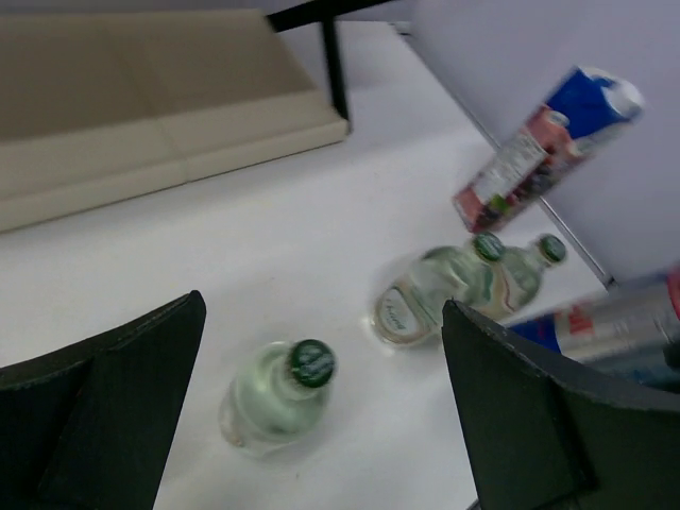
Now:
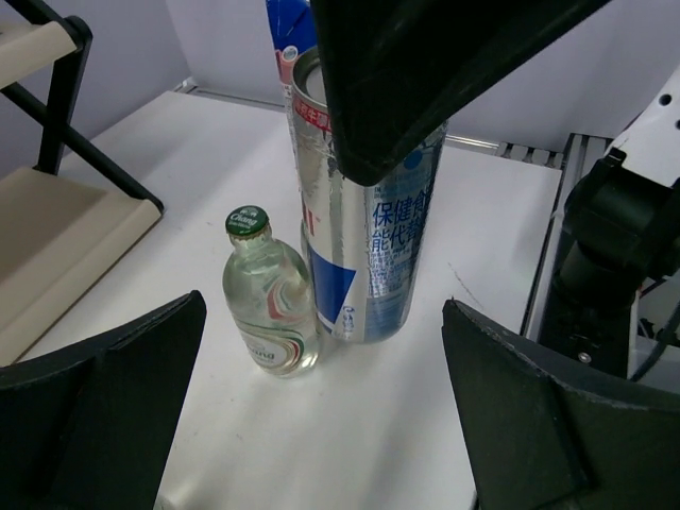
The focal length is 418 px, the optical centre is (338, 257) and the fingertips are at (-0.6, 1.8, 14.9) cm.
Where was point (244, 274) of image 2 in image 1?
[453, 275]
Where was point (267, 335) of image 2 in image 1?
[421, 317]
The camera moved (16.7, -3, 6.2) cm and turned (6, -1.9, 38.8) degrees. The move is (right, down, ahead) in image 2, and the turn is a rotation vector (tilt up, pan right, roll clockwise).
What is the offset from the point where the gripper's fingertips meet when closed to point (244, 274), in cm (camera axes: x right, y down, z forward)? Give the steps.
In image 1: (453, 275)
Lens distortion: small
Corrected for the turn = (453, 275) rotated by (-6, 1.9, -38.8) degrees = (467, 235)
Disparity in x = 467 - 244 = 223 px
Pixels from centre = 467 - 338 = 129 px
Depth = (focal length × move right - pixels from centre × move ahead) / disparity = (418 × 16.7 - 129 × 6.2) / 223 = (6980.6 - 799.8) / 223 = 6180.8 / 223 = 27.7 cm
Right of the camera = (x - centre x) × depth / focal length = (244 - 338) × 27.7 / 418 = -6.2 cm
Down from the camera = (y - centre y) × depth / focal length = (274 - 257) × 27.7 / 418 = 1.1 cm
Offset = (right, down, depth) - fingertips = (-6.2, 1.1, 27.7) - (-0.6, 1.8, 14.9) = (-5.6, -0.7, 12.8) cm
Would the fingertips close on that exact spot? no
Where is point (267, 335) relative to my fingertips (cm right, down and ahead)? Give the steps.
In image 1: (421, 317)
Lens distortion: small
Corrected for the turn = (421, 317) rotated by (-6, 1.9, -38.8) degrees = (470, 288)
Disparity in x = 470 - 267 = 203 px
Pixels from centre = 470 - 338 = 132 px
Depth = (focal length × move right - pixels from centre × move ahead) / disparity = (418 × 16.7 - 132 × 6.2) / 203 = (6980.6 - 818.4) / 203 = 6162.2 / 203 = 30.4 cm
Right of the camera = (x - centre x) × depth / focal length = (267 - 338) × 30.4 / 418 = -5.2 cm
Down from the camera = (y - centre y) × depth / focal length = (335 - 257) × 30.4 / 418 = 5.7 cm
Offset = (right, down, depth) - fingertips = (-5.2, 5.7, 30.4) - (-0.6, 1.8, 14.9) = (-4.6, 3.9, 15.5) cm
Would the fingertips close on that exact spot? no
